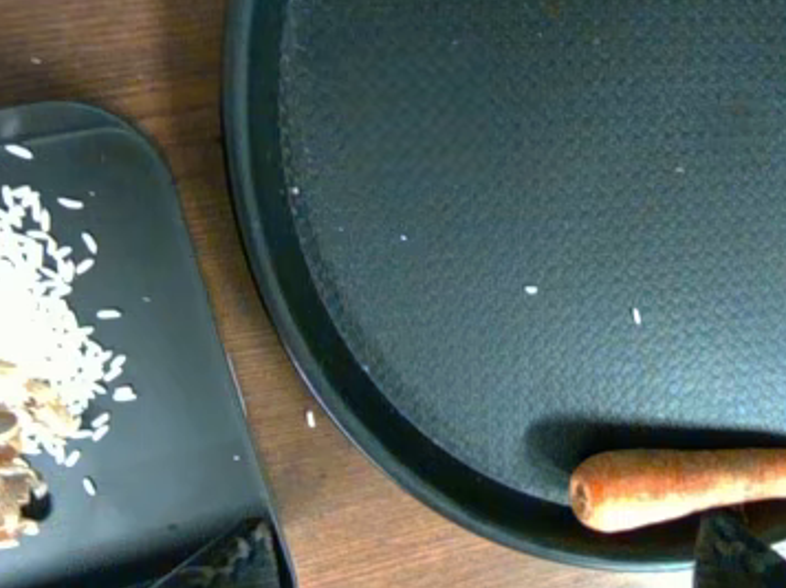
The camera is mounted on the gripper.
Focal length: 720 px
How far forward is the small black tray at x=172, y=465, measured from the fingertips along where the gripper points? -> 137mm
Is the small black tray at x=172, y=465 rightward of where the gripper currently is? Reply YES or NO. -> NO
